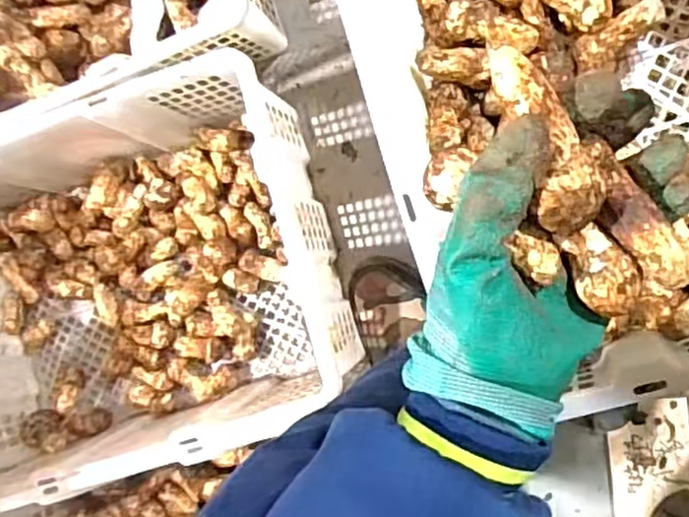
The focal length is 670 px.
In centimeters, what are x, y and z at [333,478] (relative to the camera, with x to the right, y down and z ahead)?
(-0.1, 8.5, 27.0)

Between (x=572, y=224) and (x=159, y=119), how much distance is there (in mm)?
597

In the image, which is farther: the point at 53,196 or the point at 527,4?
the point at 53,196

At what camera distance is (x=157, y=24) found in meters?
0.750

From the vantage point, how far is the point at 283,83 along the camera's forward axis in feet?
2.680

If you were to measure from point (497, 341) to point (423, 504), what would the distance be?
0.224ft

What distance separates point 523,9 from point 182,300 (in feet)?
1.673

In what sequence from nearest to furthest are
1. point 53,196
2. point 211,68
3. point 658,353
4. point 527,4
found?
point 658,353 → point 527,4 → point 211,68 → point 53,196

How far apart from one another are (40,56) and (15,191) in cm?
19.9

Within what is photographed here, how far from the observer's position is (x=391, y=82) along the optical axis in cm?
49.1

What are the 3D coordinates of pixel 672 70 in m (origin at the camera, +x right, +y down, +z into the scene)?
(0.280, -0.159, 0.526)

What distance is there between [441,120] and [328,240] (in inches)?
11.81

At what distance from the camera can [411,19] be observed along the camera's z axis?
534 millimetres

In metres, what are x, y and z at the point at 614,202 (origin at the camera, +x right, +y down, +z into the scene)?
(0.117, -0.024, 0.271)

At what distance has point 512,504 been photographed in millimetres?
260

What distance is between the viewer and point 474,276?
25.9cm

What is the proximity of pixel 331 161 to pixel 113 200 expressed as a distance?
0.255 metres

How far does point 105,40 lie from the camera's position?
758 mm

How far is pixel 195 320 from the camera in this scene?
836 millimetres

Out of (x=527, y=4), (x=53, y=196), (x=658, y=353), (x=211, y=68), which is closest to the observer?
(x=658, y=353)

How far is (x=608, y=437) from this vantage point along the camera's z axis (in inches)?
27.48

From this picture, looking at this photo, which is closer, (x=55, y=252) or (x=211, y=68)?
(x=211, y=68)
